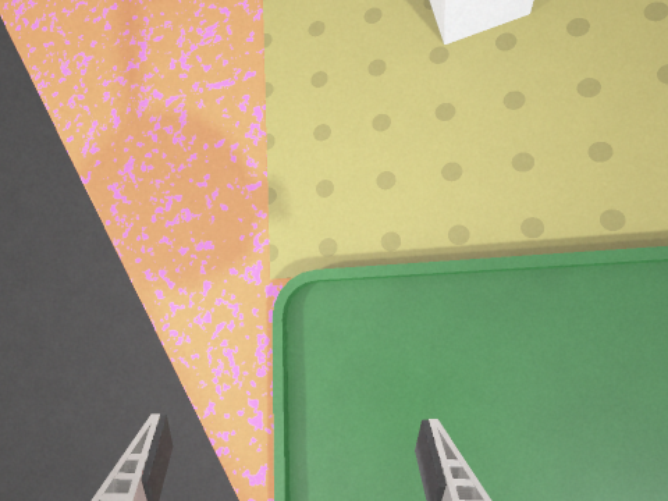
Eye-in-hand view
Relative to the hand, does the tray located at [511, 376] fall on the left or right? Right.
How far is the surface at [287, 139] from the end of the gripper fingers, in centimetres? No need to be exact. 23 cm.
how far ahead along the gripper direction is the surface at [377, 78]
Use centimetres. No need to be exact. 24 cm.
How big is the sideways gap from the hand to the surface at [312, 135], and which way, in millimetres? 10 mm right.
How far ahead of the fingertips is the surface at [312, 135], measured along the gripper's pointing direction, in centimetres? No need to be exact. 23 cm.
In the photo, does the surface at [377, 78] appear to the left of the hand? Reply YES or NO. NO.
